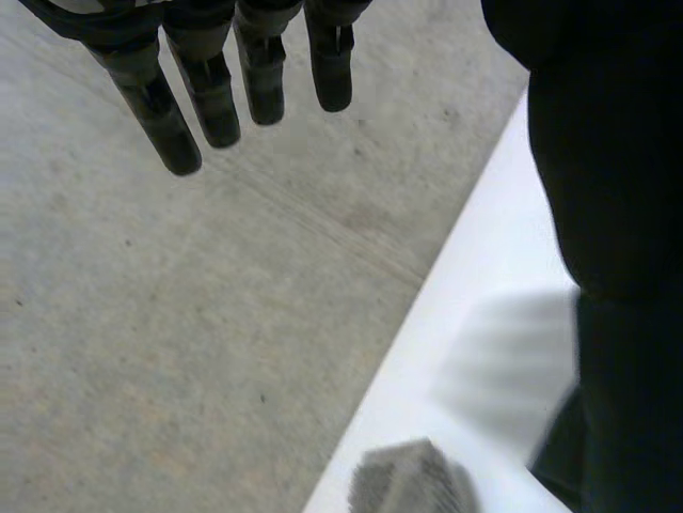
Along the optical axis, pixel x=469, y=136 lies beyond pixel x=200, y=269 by 0.075 m.
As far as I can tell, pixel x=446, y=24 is 0.564 m from the camera.
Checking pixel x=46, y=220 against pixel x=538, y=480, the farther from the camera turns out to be pixel x=46, y=220.
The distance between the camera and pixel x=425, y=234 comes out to 0.521 m.
